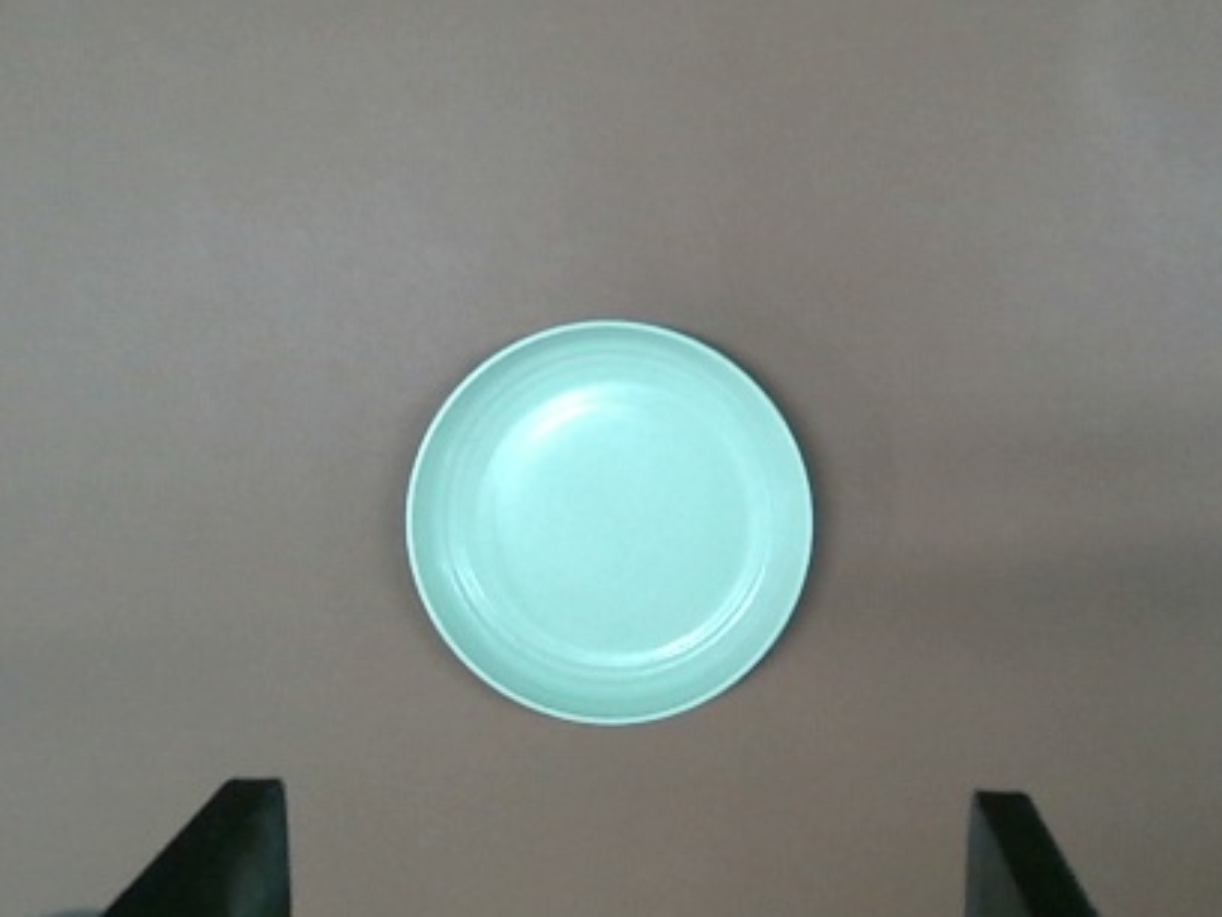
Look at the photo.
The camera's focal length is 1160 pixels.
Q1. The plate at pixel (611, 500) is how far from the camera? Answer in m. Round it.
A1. 0.59 m.

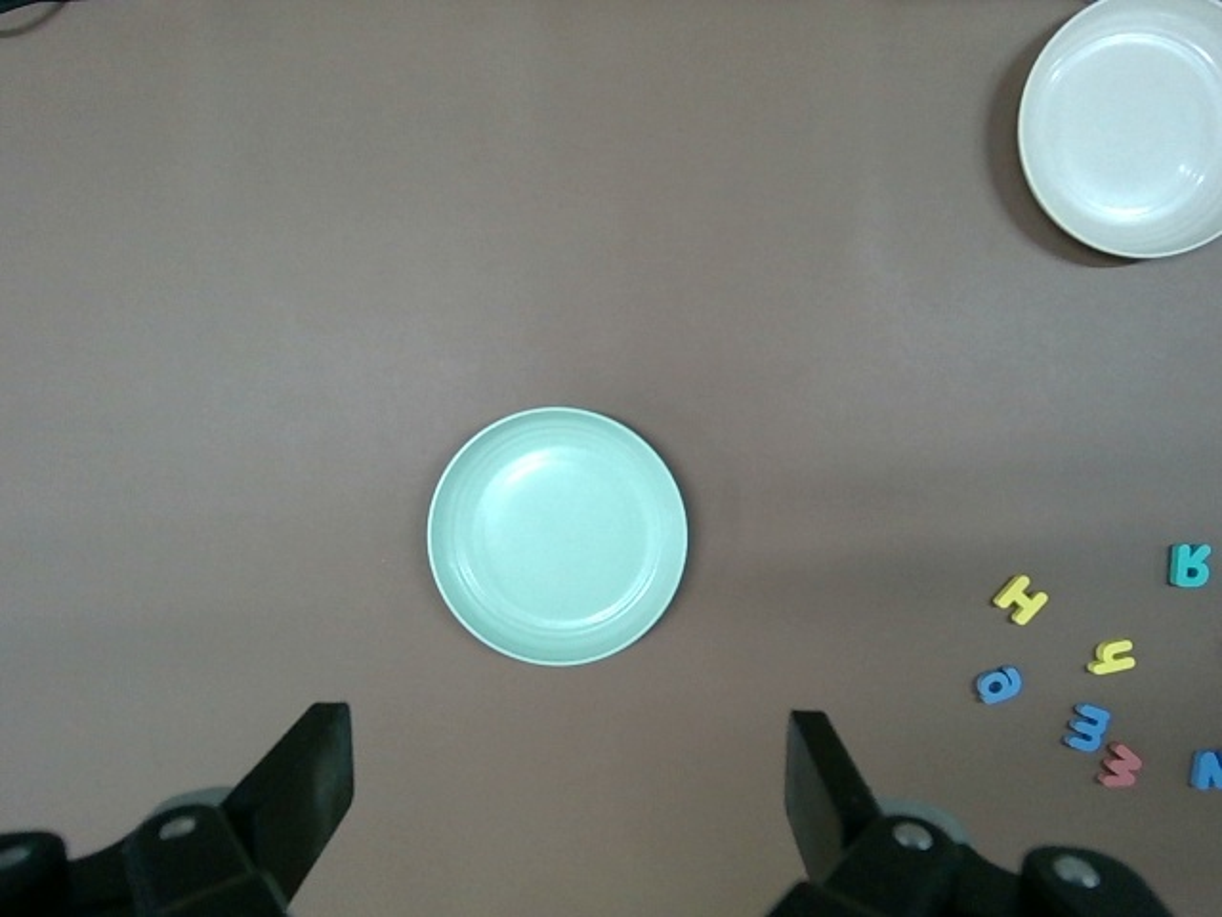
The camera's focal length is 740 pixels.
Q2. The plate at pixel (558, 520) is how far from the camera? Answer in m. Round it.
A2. 0.59 m.

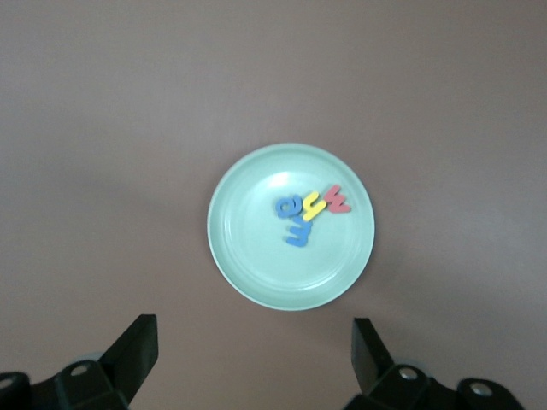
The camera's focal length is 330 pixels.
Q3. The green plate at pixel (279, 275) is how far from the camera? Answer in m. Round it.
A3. 0.42 m.

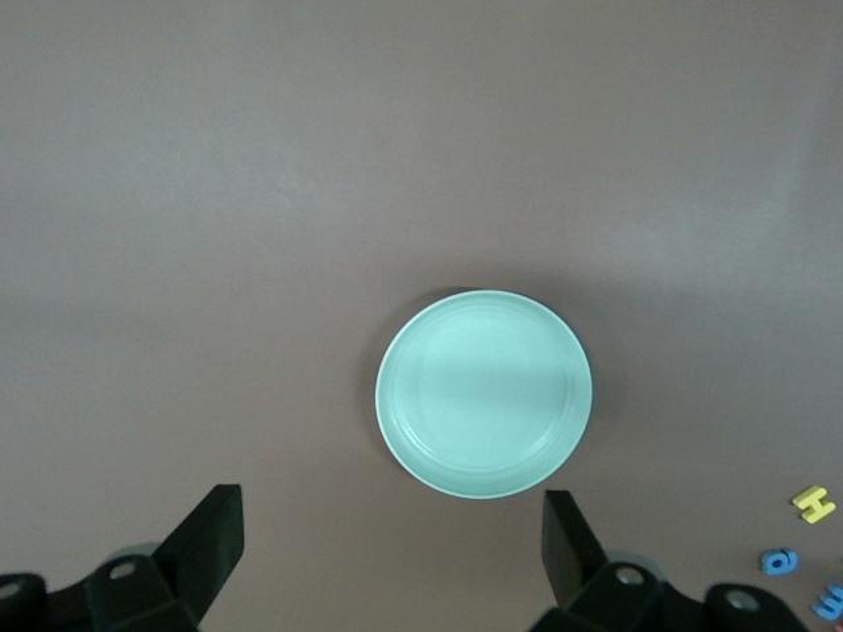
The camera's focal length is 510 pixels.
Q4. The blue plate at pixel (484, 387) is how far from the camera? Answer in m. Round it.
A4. 0.49 m.

